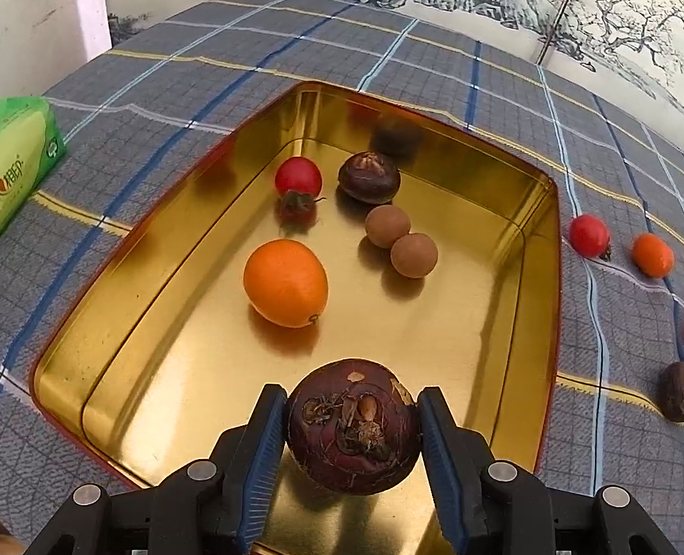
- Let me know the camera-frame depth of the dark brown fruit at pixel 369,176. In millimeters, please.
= 223
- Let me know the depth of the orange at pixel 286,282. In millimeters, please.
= 162
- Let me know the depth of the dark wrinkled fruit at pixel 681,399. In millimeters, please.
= 169
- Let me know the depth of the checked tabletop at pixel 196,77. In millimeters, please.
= 315
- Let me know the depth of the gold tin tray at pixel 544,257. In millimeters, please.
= 193
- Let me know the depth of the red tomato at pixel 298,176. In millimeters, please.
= 212
